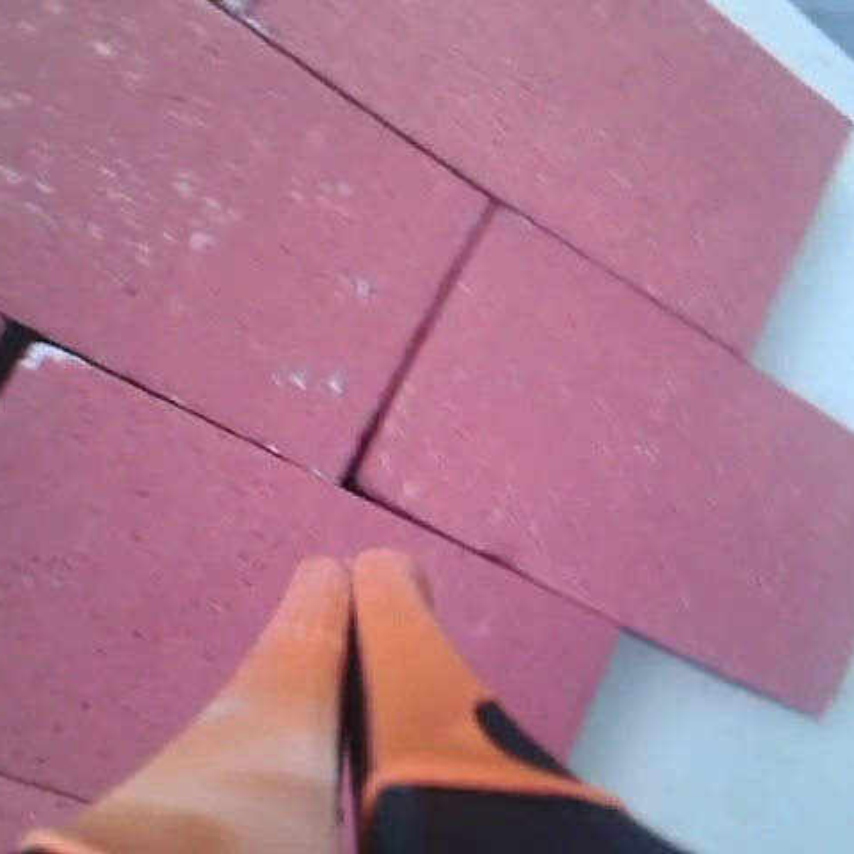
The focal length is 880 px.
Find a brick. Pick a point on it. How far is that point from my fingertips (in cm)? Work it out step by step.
Where the fingertips would meet: pixel (357, 622), depth ≈ 12.0 cm
Brick: pixel (566, 431), depth ≈ 31.1 cm
Forward = object depth − fingertip depth = 31.1 − 12.0 = 19.1 cm
Right of the fingertips ≈ 7.3 cm
Down from the fingertips ≈ -1.7 cm
Distance = √(forward² + right² + down²) = √(19.1² + 7.3² + (-1.7)²) = 20.5 cm
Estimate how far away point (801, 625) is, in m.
0.355
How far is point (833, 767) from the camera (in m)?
0.425
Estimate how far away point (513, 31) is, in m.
0.310
